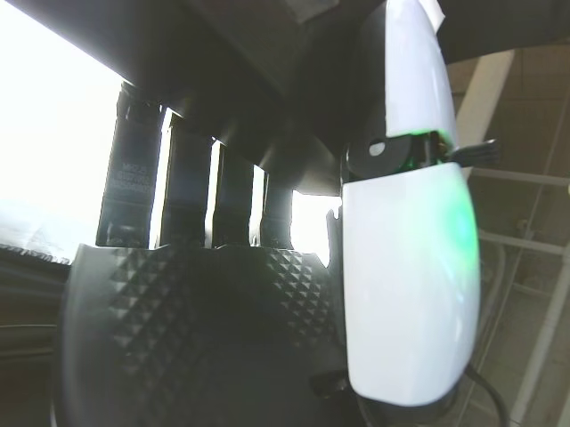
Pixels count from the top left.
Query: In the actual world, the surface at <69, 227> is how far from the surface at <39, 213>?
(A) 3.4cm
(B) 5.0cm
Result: A
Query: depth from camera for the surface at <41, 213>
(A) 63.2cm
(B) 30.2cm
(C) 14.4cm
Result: B
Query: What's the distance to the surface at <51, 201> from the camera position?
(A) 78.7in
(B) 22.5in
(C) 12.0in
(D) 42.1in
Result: C
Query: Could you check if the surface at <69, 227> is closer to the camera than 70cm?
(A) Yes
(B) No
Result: A
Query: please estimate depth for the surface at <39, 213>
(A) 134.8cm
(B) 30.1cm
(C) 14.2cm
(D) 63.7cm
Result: B
